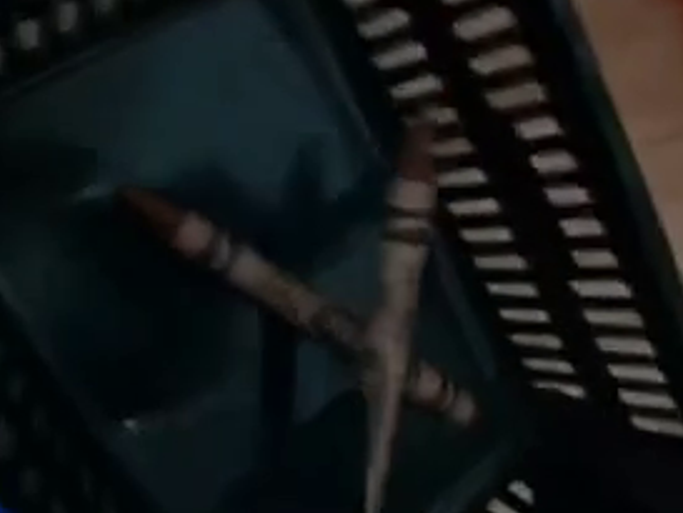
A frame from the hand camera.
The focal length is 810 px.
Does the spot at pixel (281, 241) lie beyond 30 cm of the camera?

no

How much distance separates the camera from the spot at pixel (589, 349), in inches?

About 6.6 in from the camera.

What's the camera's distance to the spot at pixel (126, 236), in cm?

Maybe 16.0 cm.

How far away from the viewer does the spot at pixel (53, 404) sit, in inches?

6.0 in from the camera.

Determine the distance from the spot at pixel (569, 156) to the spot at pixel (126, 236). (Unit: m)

Just about 0.085 m.

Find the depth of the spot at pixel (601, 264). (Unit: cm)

About 15.1 cm from the camera.

